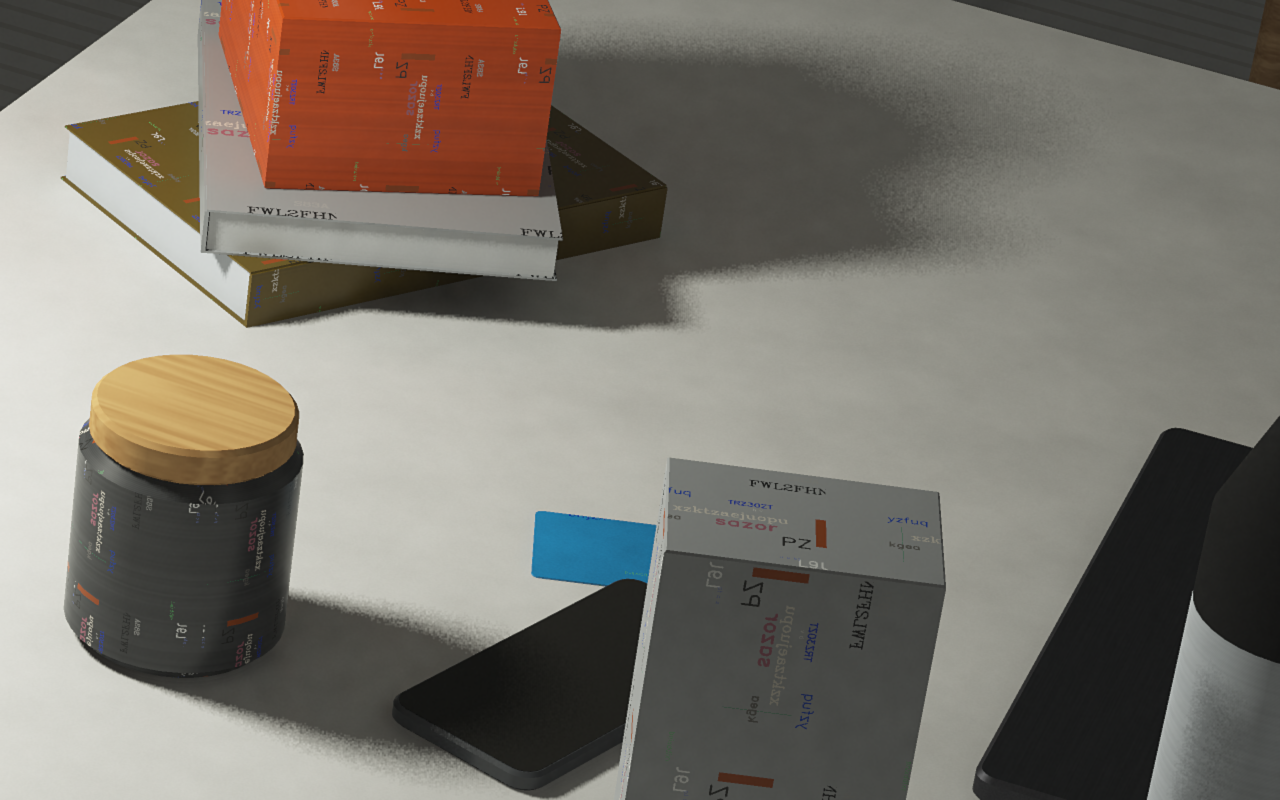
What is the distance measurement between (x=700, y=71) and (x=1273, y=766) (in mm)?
805

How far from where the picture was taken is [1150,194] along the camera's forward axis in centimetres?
231.4

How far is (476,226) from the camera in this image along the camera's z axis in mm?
2074

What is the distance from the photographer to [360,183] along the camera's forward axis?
6.844 feet

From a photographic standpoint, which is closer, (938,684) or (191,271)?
(938,684)

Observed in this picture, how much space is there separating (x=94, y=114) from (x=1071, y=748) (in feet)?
2.12

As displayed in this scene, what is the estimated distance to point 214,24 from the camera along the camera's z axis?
2225mm

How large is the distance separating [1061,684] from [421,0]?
440 mm

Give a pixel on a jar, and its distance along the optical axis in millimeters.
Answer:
[184,516], 1767 millimeters

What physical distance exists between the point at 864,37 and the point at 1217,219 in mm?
236

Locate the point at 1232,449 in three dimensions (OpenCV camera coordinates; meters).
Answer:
(0.258, 0.022, 2.063)

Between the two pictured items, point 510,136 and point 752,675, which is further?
point 510,136

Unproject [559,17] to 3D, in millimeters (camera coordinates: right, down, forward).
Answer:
(-41, -194, 2407)

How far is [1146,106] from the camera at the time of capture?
2407mm

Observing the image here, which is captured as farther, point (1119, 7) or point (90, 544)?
point (1119, 7)

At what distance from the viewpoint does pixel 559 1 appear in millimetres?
2425

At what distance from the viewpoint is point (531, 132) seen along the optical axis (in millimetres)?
2091

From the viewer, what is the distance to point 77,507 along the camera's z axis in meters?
1.80
